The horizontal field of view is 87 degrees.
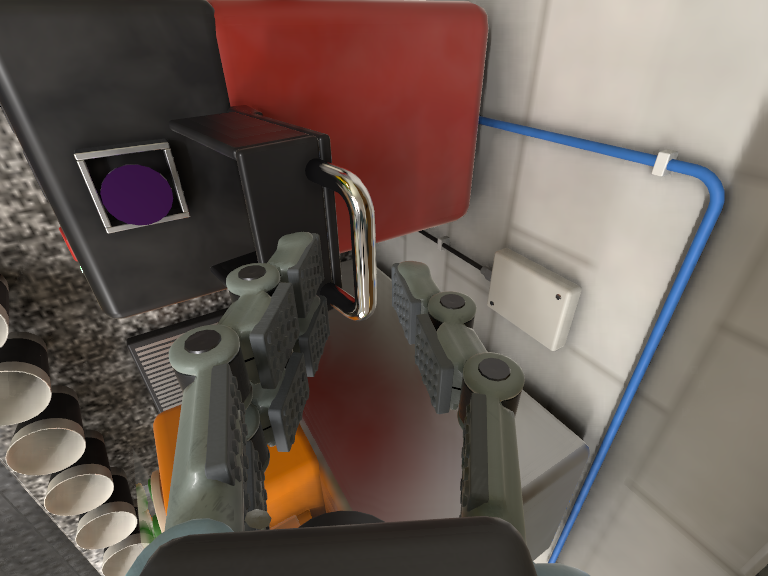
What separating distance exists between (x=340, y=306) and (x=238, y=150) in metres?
0.081

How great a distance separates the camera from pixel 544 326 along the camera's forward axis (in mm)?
406

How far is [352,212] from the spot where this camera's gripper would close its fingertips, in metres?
0.034

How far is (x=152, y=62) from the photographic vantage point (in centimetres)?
23.7

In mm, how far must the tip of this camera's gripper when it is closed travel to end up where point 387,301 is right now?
453

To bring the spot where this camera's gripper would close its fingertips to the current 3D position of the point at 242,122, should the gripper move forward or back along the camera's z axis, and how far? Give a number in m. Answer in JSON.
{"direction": "forward", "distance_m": 0.050}

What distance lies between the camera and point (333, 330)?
1.781 feet

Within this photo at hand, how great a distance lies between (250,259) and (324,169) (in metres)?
0.115

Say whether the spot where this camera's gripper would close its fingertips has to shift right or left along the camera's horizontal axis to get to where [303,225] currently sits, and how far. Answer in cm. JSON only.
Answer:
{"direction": "left", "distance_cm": 2.7}

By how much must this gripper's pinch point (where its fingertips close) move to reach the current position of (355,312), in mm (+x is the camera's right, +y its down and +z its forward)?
(-4, 8, 39)

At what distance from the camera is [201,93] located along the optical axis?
25.7 centimetres

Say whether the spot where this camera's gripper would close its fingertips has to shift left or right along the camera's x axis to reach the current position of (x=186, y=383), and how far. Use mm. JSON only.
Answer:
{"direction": "left", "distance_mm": 34}

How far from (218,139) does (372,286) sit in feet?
0.289

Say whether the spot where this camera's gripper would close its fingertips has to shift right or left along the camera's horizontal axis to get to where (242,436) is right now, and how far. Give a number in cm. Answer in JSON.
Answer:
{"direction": "left", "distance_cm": 2.0}

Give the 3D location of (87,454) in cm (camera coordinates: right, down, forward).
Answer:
(-41.7, 23.4, 56.6)

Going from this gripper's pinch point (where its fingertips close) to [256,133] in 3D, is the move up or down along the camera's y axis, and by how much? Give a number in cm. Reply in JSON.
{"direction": "up", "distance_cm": 7.0}

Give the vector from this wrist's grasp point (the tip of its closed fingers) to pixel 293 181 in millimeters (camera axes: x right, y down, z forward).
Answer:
(-29, -48, 24)

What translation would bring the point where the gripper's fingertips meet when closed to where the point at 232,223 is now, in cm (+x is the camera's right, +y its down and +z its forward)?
(-10.6, -5.2, 16.0)

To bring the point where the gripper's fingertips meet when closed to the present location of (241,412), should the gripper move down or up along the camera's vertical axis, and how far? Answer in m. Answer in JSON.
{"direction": "down", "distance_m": 0.024}

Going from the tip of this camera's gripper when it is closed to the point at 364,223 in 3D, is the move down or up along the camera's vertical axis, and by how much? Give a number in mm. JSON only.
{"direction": "up", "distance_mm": 28}
